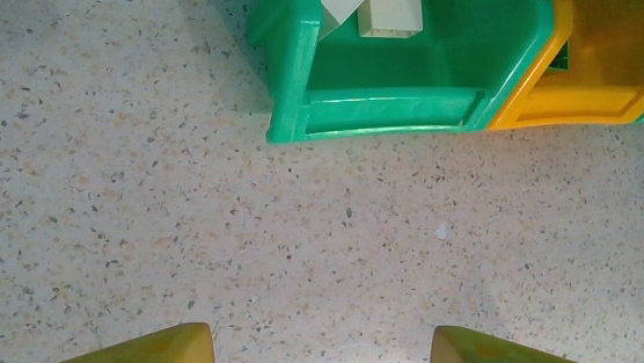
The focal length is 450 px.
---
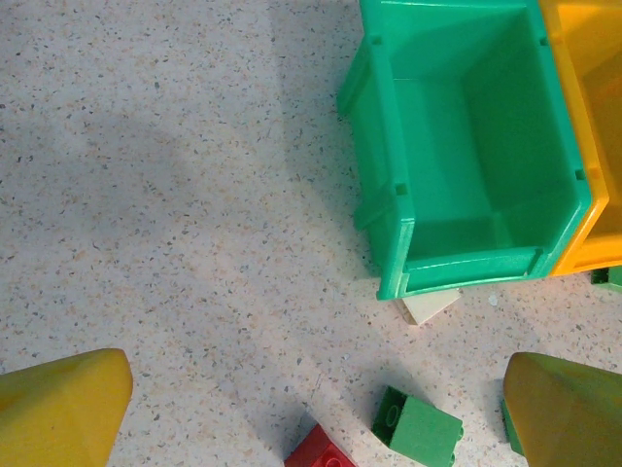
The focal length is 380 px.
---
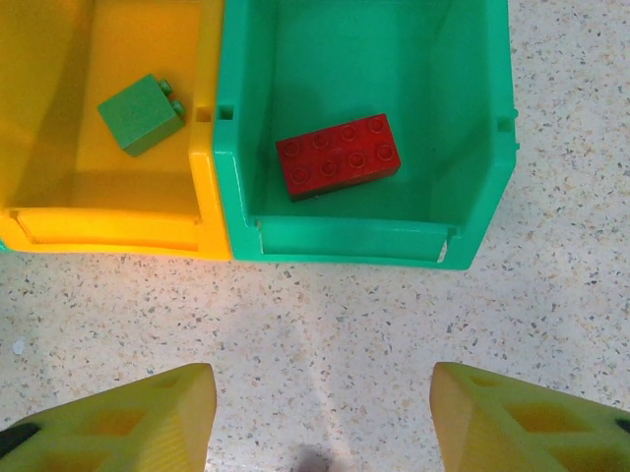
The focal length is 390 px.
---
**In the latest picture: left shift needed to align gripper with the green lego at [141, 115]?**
Yes

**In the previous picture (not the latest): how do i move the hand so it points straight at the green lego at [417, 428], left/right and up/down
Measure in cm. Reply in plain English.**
6.0 centimetres to the right and 12.9 centimetres down.

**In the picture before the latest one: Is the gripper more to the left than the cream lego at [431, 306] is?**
Yes

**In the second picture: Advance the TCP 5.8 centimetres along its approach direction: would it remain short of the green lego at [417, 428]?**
Yes

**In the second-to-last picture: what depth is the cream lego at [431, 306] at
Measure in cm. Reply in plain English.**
It's 25.9 centimetres away.

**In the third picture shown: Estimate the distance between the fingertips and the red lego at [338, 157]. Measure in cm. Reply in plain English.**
Close to 14.2 centimetres.

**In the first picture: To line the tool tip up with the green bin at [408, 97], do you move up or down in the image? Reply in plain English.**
Up from the camera's view.

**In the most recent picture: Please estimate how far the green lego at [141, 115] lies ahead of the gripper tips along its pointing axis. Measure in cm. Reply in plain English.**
16.3 centimetres in the pointing direction.

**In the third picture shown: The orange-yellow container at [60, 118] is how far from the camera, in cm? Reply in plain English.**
Close to 22.3 centimetres.

